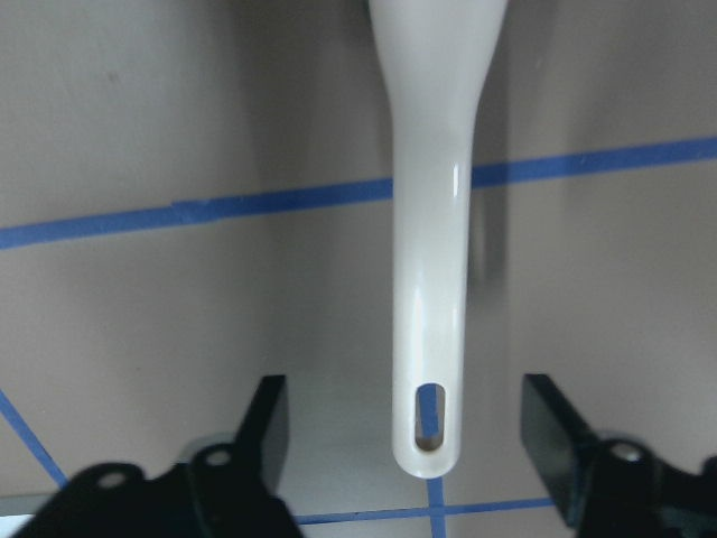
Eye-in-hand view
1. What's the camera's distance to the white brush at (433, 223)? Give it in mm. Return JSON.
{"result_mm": 151}
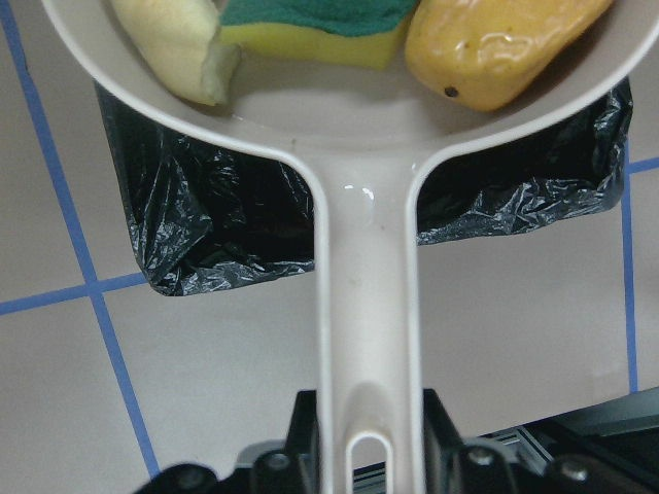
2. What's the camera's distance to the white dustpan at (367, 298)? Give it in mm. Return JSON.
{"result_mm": 146}
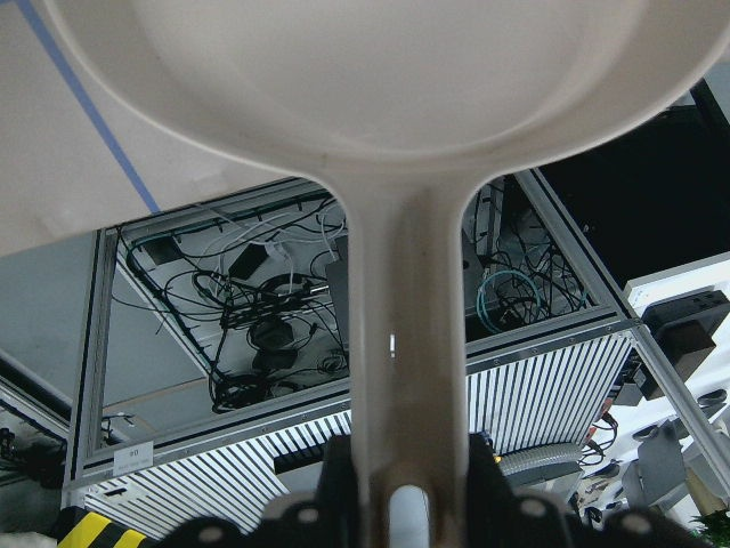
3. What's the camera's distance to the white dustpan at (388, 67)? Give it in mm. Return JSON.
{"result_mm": 208}
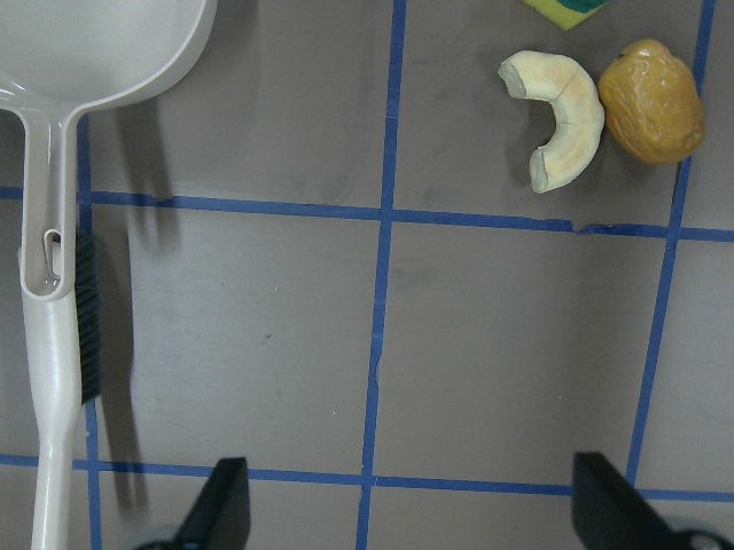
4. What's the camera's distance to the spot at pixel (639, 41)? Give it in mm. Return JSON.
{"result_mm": 384}
